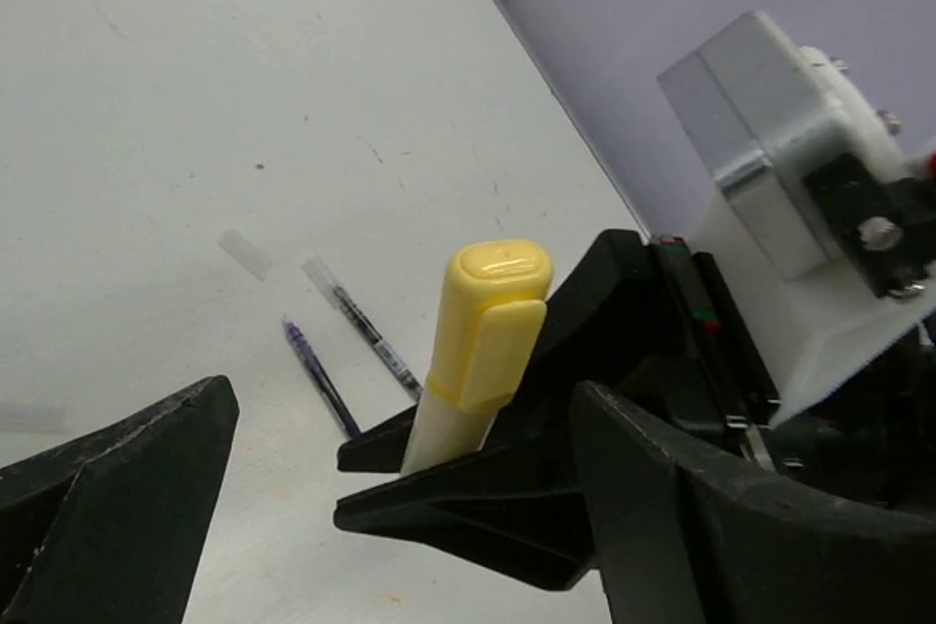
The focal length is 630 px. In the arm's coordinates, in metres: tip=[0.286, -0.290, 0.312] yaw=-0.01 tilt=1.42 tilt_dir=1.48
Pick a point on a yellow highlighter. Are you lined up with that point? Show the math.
Yellow highlighter: pixel (492, 310)
Where the gripper would land, going straight down: (194, 560)
Offset right in the image ≈ 0.005 m
Offset up in the image ≈ 0.007 m
Image right, in the arm's axes = (cos(yaw), sin(yaw)) = (cos(-0.01), sin(-0.01)) = (1.000, -0.010)
Image up, in the arm's axes = (-sin(yaw), cos(yaw)) = (0.010, 1.000)
Move = offset right × image right + offset up × image up = 0.005 × (1.000, -0.010) + 0.007 × (0.010, 1.000) = (0.005, 0.007) m
Target = tip + move = (0.286, -0.290) + (0.005, 0.007) = (0.291, -0.283) m
Distance to move = √(0.005² + 0.007²) = 0.009 m
Lined up (within 0.02 m)? 0.009 < 0.02, so yes
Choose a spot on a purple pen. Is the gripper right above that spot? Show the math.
Purple pen: pixel (313, 365)
Where the gripper would land, going straight down: (194, 560)
Offset right in the image ≈ 0.058 m
Offset up in the image ≈ 0.137 m
Image right, in the arm's axes = (cos(yaw), sin(yaw)) = (cos(-0.01), sin(-0.01)) = (1.000, -0.010)
Image up, in the arm's axes = (-sin(yaw), cos(yaw)) = (0.010, 1.000)
Move = offset right × image right + offset up × image up = 0.058 × (1.000, -0.010) + 0.137 × (0.010, 1.000) = (0.059, 0.136) m
Target = tip + move = (0.286, -0.290) + (0.059, 0.136) = (0.345, -0.154) m
Distance to move = √(0.059² + 0.136²) = 0.148 m
Lined up (within 0.02 m)? 0.148 ≥ 0.02, so no
